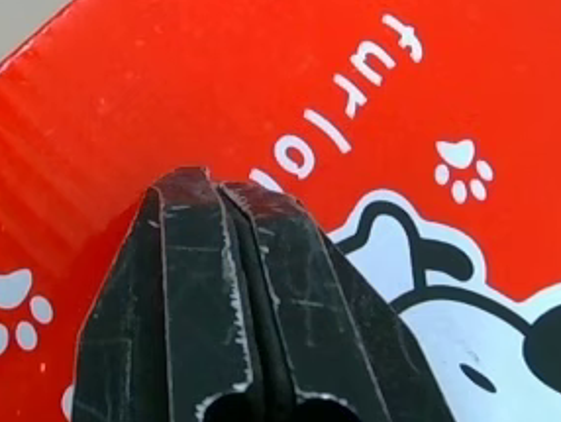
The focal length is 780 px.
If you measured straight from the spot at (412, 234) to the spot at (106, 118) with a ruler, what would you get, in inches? Approximately 2.1 inches.
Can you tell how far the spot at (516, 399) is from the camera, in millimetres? 127 millimetres from the camera.
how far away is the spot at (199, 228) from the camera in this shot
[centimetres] Estimated at 7.6 centimetres.
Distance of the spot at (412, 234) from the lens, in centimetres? 12.9 centimetres, roughly.
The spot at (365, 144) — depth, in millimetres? Approximately 129 millimetres.
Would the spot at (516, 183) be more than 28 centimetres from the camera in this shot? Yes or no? No.
